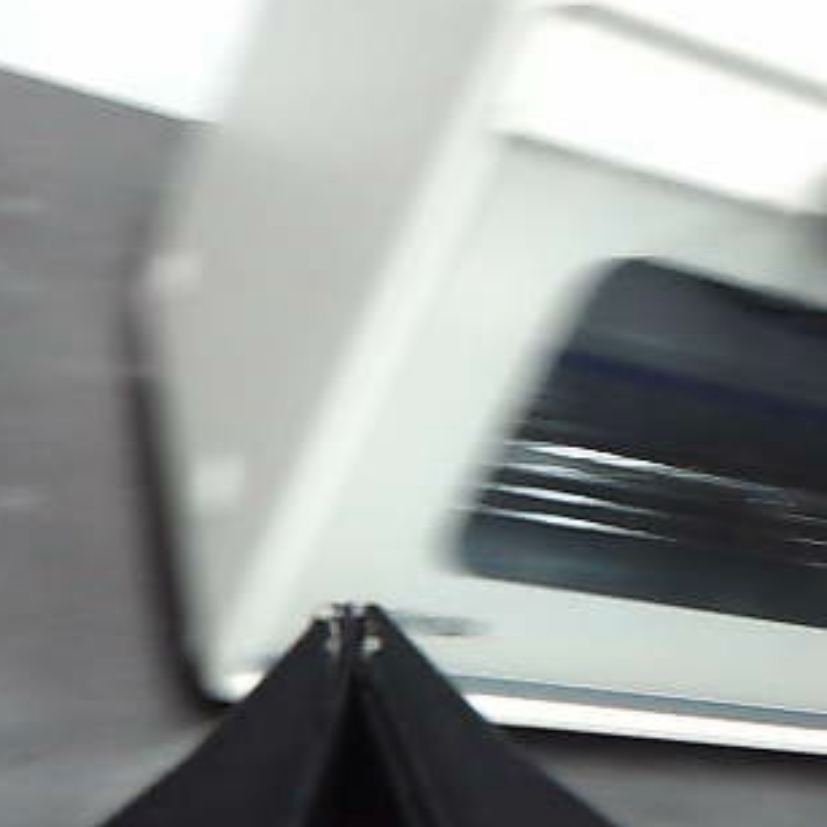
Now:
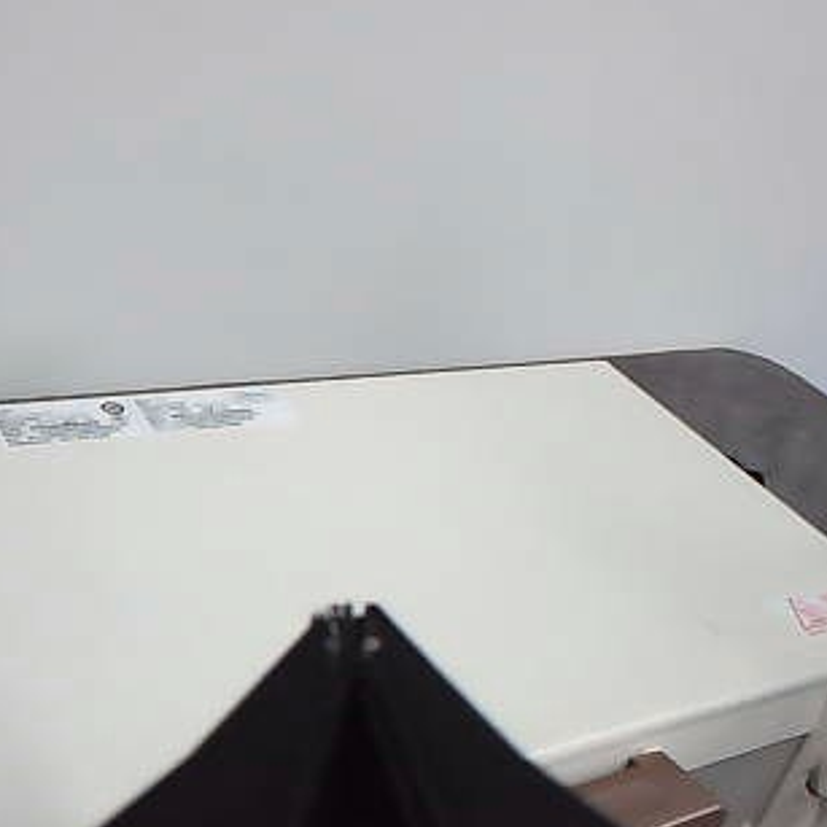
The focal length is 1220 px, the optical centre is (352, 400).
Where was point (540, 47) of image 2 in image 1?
out of view
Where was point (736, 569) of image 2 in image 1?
out of view
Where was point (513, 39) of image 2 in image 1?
out of view
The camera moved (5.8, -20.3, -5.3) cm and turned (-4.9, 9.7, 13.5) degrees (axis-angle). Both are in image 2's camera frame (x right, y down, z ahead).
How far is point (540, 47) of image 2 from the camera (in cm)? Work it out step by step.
Same point in image 1: out of view, so can't triangulate
Estimated depth ≈ 87.4 cm
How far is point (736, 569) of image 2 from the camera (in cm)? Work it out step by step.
Same point in image 1: out of view, so can't triangulate
Estimated depth ≈ 43.8 cm
